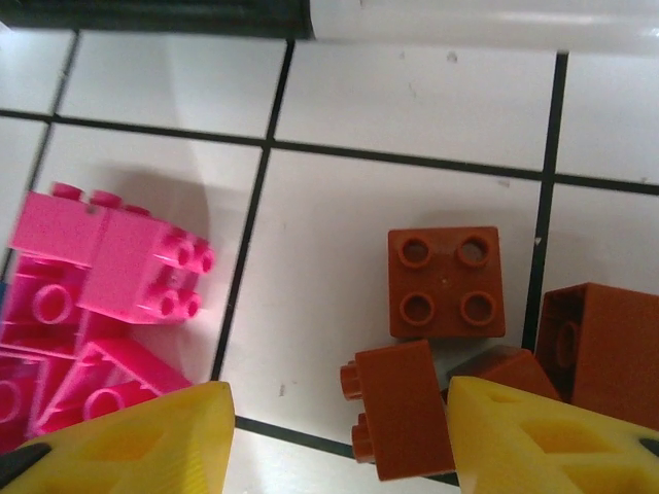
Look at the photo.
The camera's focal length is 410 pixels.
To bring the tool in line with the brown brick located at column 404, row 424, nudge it right.
